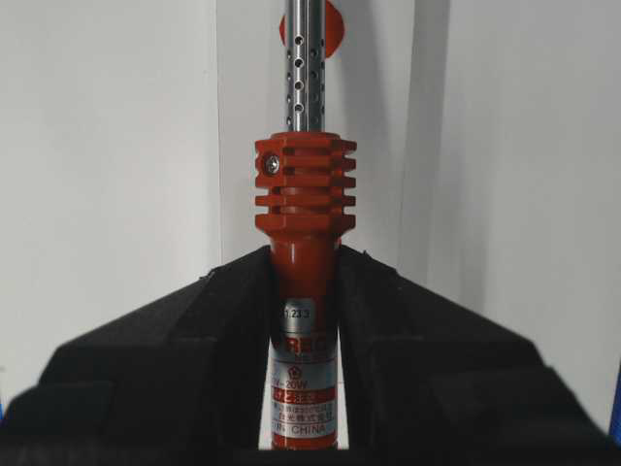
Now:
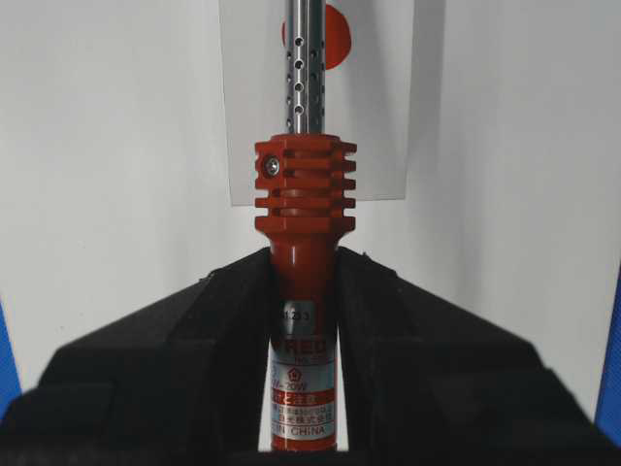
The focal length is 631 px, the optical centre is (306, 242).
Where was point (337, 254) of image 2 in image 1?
on the gripper
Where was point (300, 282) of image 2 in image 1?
moved
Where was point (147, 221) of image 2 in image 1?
hidden
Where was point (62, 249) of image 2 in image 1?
hidden
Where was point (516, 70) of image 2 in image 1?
[504, 263]
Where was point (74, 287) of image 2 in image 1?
hidden
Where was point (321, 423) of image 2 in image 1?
moved
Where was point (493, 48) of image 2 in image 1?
[481, 242]
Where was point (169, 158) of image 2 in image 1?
hidden
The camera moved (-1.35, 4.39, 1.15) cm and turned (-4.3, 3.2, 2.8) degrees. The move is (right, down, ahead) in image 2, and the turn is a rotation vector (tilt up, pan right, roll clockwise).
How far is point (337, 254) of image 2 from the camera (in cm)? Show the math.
Match in image 1: it moves with the camera, so can't triangulate
Depth ≈ 15.3 cm
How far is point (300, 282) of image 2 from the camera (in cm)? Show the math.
Match in image 1: it moved, so can't triangulate
Depth ≈ 14.7 cm
